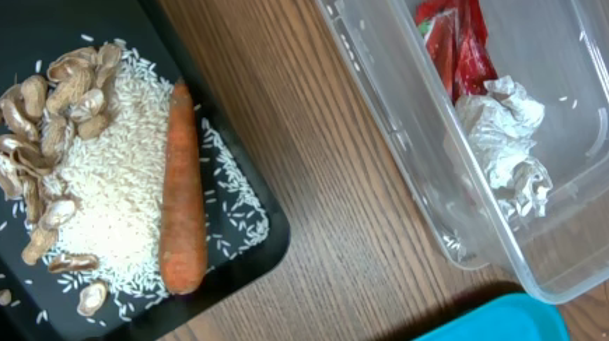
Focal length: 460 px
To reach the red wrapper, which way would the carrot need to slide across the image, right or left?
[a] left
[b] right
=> b
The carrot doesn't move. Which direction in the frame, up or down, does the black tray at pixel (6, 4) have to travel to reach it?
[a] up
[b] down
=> b
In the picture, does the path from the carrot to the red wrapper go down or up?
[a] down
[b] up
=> b
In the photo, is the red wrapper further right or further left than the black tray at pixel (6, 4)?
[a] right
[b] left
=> a
